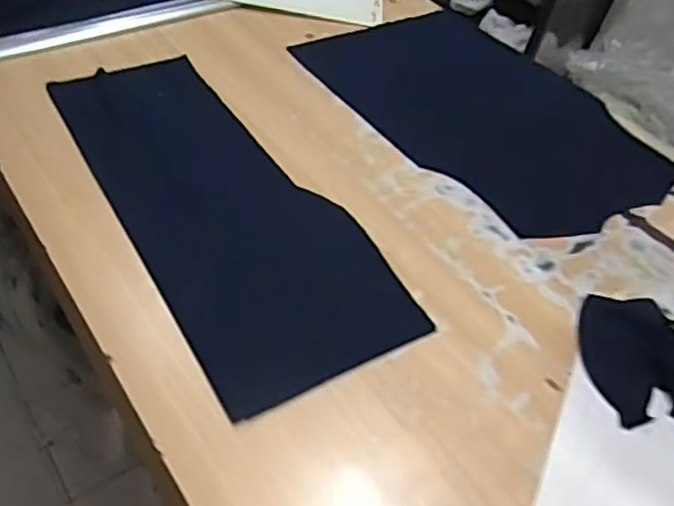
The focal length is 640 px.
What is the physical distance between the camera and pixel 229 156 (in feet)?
3.731

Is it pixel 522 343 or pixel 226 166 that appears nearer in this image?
pixel 522 343

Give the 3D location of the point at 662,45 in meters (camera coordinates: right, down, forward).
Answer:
(1.059, -0.689, 2.263)

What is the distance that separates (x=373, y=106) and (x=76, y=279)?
0.739 meters

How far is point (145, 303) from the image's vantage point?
886 mm

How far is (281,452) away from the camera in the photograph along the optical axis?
0.790 metres

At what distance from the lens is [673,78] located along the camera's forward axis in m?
2.136

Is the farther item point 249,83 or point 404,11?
point 404,11

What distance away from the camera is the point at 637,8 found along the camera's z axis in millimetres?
2341

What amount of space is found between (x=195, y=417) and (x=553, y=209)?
0.726 m

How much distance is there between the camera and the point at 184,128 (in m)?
1.170

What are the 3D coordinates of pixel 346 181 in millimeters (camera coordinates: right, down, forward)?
(14, -126, 1137)

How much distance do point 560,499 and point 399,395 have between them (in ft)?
0.713

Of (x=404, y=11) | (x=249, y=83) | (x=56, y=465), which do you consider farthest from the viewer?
(x=404, y=11)

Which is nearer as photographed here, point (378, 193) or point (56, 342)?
point (378, 193)

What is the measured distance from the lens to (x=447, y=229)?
3.621 feet

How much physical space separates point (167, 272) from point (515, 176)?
2.221 ft

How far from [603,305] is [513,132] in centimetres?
44.3

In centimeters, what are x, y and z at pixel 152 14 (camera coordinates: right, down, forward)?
(-42.9, -55.2, 142.4)

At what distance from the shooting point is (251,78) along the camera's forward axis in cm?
133.7

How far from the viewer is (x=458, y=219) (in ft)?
3.698

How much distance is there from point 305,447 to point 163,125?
669 mm

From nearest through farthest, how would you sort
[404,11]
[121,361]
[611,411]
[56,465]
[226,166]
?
[121,361] < [611,411] < [226,166] < [56,465] < [404,11]
